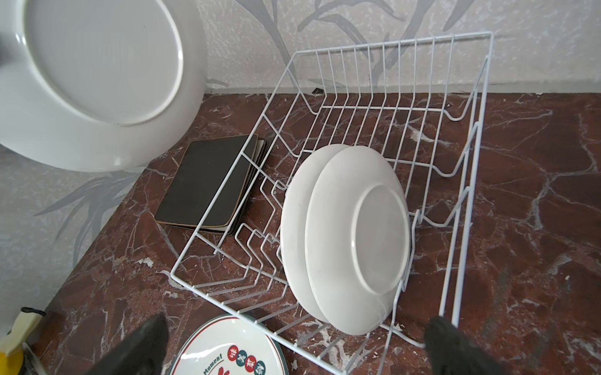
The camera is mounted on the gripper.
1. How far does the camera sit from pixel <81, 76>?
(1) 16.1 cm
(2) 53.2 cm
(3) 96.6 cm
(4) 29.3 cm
1
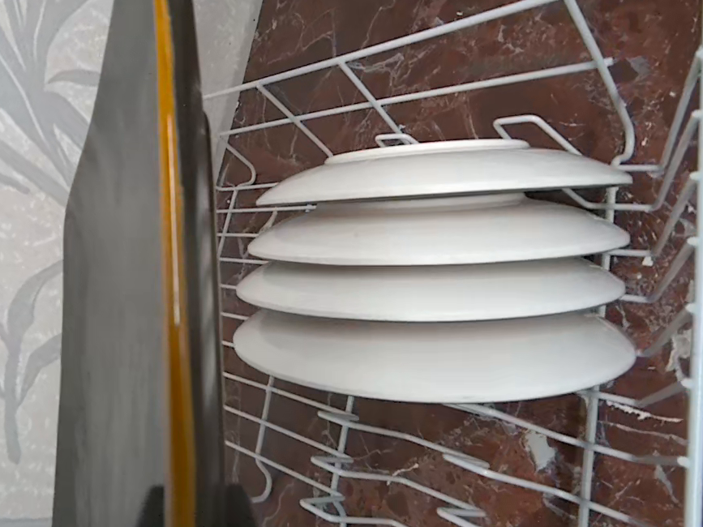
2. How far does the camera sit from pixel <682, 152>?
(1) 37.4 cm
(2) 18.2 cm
1
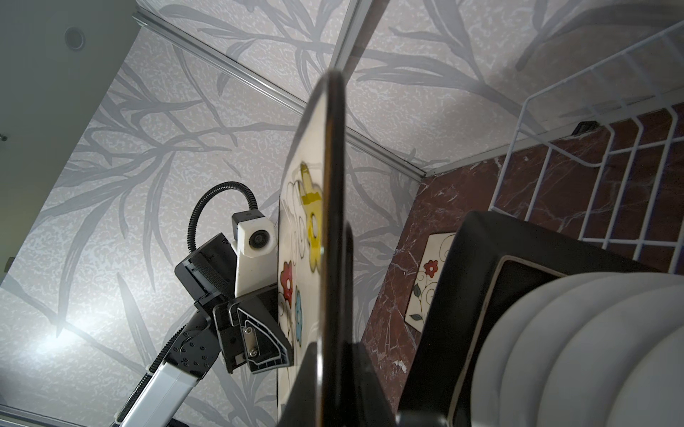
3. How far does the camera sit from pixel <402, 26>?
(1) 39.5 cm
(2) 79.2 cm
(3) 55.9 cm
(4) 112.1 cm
1
